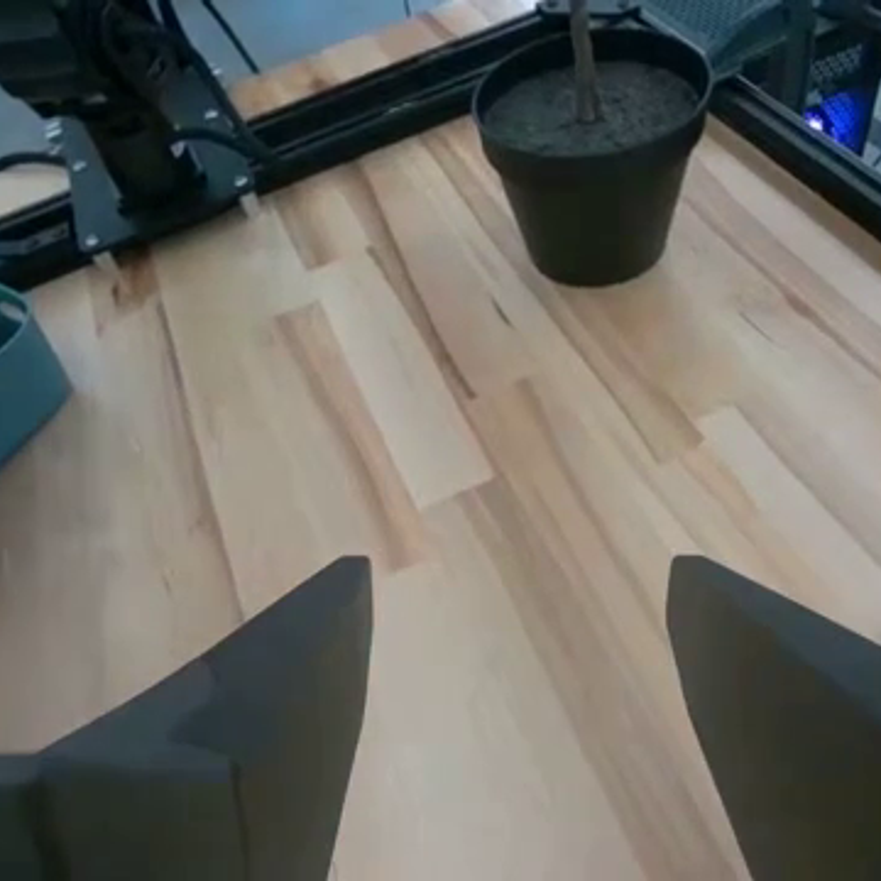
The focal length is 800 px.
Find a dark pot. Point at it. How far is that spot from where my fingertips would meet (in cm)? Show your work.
Where the fingertips would meet: pixel (533, 581), depth: about 10.9 cm
Dark pot: pixel (595, 199), depth: about 38.9 cm
Forward = object depth - fingertip depth = 38.9 - 10.9 = 28.0 cm
Right of the fingertips: about 5.8 cm
Down from the fingertips: about -13.9 cm
Distance = sqrt(forward^2 + right^2 + down^2) = sqrt(28.0^2 + 5.8^2 + (-13.9)^2) = 31.8 cm
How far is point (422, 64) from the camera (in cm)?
60.0
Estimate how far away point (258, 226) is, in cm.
54.8
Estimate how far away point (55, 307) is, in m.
0.535
